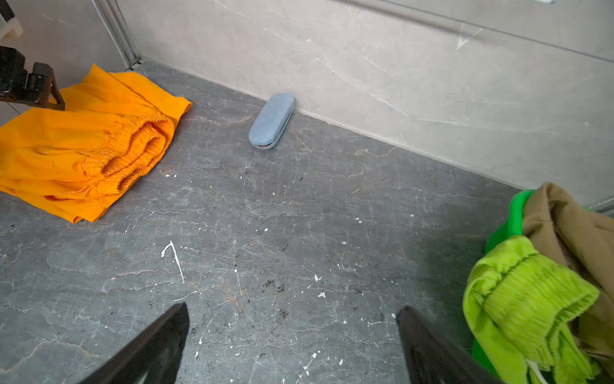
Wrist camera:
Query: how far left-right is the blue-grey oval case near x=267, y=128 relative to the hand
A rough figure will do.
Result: 5 cm to the left.
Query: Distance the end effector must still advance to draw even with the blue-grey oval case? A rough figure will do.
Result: Approximately 39 cm.
